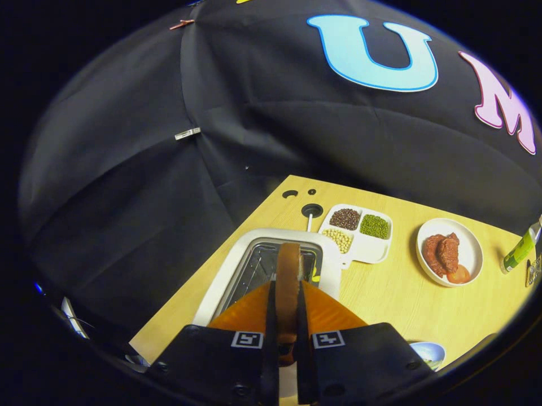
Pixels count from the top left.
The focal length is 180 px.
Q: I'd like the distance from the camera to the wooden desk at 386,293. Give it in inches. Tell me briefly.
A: From the lens, the wooden desk at 386,293 is about 9.5 in away.
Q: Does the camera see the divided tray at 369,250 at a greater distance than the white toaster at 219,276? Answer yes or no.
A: Yes.
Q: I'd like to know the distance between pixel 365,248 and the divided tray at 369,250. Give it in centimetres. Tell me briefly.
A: A string stretched from pixel 365,248 to the divided tray at 369,250 would measure 1.1 cm.
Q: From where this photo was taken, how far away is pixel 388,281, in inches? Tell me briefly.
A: The distance between the lens and pixel 388,281 is 10.2 in.
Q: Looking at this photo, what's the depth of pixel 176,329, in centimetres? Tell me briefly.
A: The depth of pixel 176,329 is 24.3 cm.
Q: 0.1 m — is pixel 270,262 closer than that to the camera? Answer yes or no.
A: No.
